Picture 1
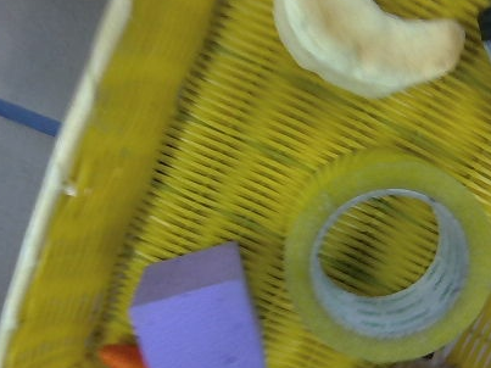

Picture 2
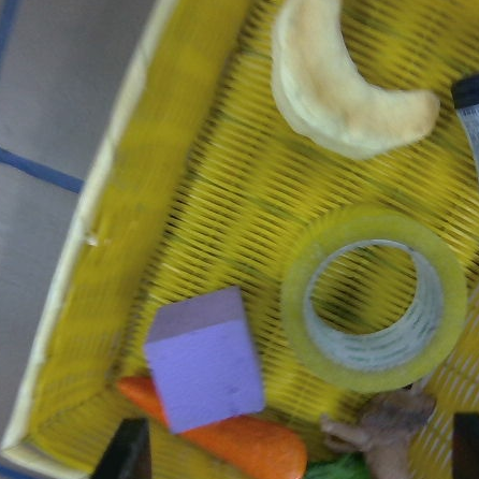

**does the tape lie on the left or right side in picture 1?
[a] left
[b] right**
b

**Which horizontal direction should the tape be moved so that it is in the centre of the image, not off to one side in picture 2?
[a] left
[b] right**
a

